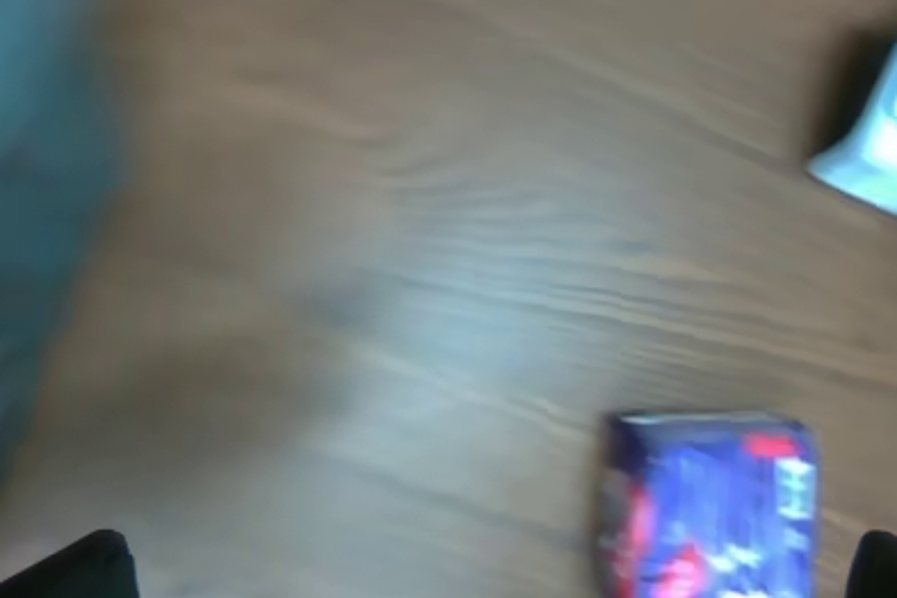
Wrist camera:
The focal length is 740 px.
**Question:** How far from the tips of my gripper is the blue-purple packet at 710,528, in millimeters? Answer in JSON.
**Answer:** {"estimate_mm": 370}

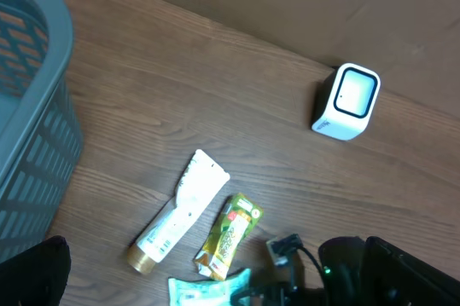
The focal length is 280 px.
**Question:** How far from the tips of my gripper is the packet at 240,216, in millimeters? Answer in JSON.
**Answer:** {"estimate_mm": 356}

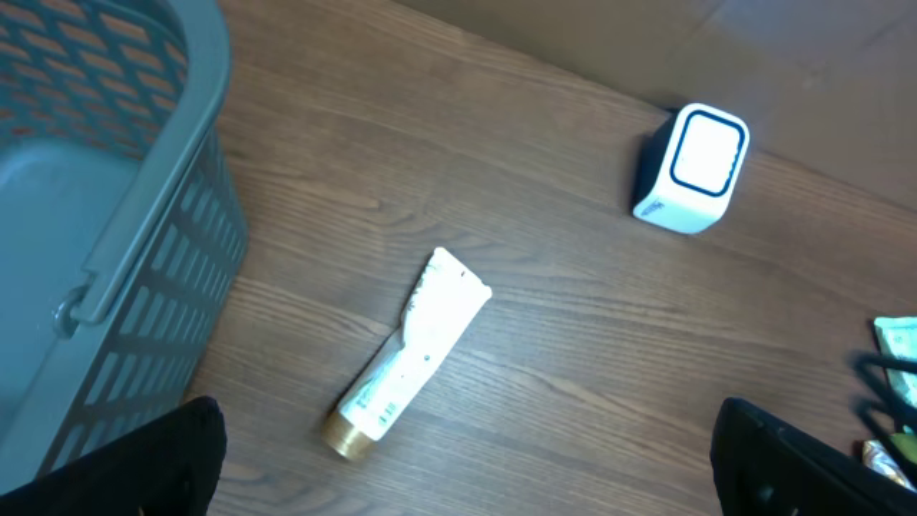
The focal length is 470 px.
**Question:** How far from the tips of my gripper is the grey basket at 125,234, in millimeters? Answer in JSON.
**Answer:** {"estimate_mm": 177}

